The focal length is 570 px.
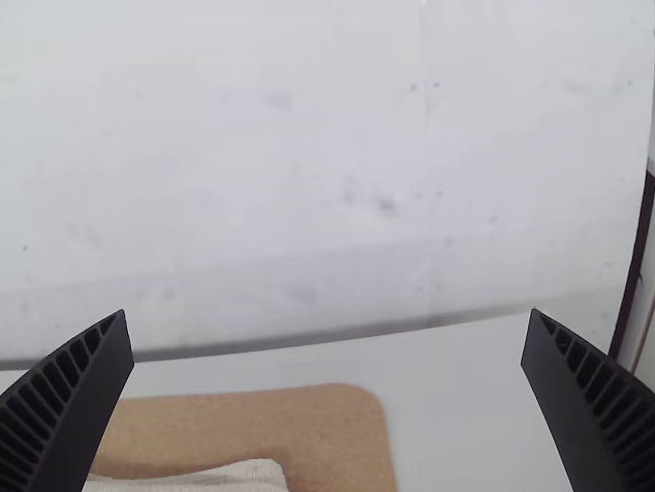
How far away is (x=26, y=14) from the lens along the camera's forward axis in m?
0.571

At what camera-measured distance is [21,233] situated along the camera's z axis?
2.441 ft

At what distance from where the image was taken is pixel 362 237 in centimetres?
78.5

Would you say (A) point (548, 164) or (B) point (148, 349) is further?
(B) point (148, 349)

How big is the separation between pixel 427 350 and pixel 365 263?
31.5 cm

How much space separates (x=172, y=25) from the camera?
2.009 feet

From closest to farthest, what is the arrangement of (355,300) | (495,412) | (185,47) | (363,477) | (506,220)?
1. (363,477)
2. (495,412)
3. (185,47)
4. (506,220)
5. (355,300)

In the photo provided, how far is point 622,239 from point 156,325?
75.2 centimetres

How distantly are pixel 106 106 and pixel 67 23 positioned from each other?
13.2cm

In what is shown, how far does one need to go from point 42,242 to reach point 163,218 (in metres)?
0.206

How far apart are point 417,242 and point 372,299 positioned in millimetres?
113

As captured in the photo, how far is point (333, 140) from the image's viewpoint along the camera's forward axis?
2.319ft

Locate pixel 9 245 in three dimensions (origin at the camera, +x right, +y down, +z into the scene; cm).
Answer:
(-49.4, -0.4, 75.3)

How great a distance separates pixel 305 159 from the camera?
0.720 meters

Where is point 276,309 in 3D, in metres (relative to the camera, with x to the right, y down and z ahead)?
(-0.076, 0.094, 0.842)

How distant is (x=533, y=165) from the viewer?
73.5cm

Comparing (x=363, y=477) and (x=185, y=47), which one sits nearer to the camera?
(x=363, y=477)

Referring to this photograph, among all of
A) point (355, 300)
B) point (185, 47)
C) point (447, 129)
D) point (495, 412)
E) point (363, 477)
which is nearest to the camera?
point (363, 477)

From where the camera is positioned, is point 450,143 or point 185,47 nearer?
point 185,47

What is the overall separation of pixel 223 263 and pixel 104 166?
22.0cm

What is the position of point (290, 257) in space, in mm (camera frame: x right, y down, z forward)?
(-51, 17, 796)

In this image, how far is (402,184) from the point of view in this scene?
2.443 feet

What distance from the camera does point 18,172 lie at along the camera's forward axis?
69.1 centimetres
